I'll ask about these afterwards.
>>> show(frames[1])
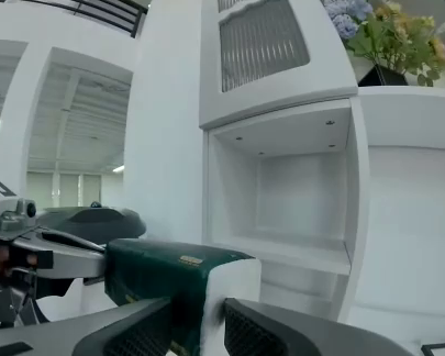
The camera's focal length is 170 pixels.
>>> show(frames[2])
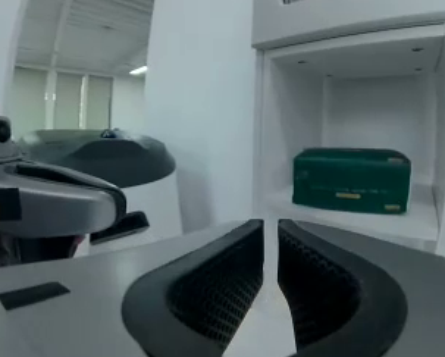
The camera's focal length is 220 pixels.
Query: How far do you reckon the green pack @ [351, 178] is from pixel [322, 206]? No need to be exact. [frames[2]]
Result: My estimate is 60 mm.
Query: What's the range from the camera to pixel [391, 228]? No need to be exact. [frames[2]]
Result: The depth is 233 mm.
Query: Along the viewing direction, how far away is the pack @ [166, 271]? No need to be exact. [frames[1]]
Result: I'd estimate 95 mm.
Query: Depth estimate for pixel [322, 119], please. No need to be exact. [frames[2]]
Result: Looks like 474 mm.
